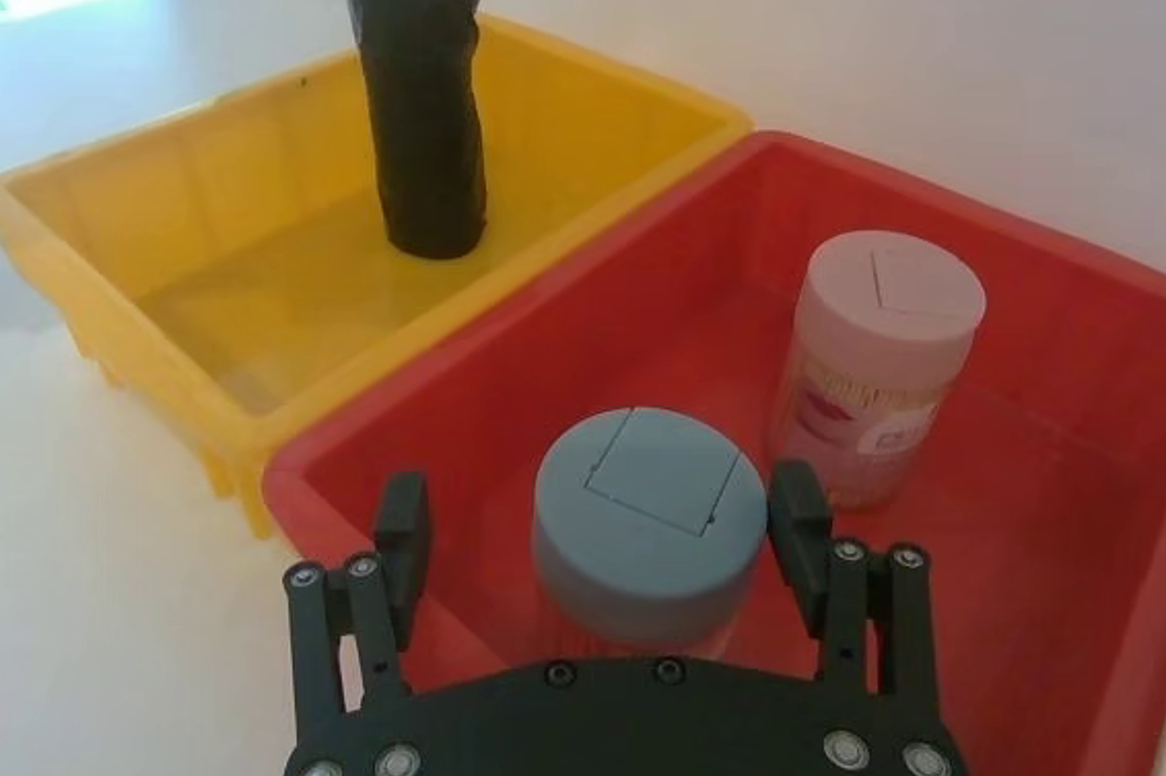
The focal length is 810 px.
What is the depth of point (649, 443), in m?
0.18
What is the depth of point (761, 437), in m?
0.30
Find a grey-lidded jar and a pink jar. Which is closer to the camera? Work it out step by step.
Grey-lidded jar: pixel (643, 472), depth ≈ 17.9 cm
Pink jar: pixel (880, 357), depth ≈ 22.0 cm
Comparison: 17.9 < 22.0
Closer: grey-lidded jar
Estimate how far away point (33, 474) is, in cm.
29.0
